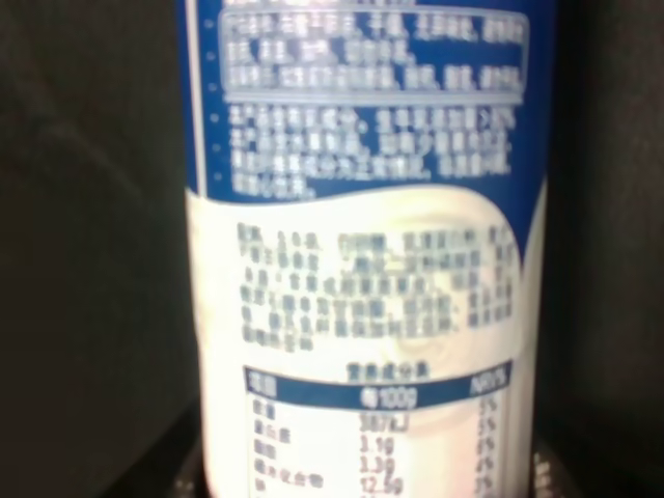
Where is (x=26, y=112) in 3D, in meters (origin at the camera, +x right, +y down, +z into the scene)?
(-0.059, -0.026, 0.122)

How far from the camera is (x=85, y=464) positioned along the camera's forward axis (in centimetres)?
14.1

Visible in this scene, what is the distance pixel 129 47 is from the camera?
0.117 metres

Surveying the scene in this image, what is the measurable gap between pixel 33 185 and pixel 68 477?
65mm

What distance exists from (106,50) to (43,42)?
0.012 meters

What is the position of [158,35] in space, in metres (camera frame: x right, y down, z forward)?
(-0.032, -0.039, 0.116)

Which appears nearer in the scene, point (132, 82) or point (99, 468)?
point (132, 82)

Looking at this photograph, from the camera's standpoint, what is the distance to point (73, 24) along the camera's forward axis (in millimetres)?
117

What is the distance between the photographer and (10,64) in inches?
4.71

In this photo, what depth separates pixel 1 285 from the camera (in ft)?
0.432

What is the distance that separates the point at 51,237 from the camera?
0.421 feet

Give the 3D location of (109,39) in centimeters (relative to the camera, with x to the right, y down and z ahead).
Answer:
(-4.1, -3.9, 11.7)

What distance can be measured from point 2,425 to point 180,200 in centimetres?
6.6

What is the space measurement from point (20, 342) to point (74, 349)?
1.2 centimetres

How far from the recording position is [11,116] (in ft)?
0.401

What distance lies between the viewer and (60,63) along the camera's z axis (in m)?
0.119

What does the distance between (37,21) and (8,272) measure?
0.050m

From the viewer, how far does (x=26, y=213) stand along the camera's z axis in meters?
0.127

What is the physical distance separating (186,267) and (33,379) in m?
0.044

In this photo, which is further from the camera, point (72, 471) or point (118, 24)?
point (72, 471)
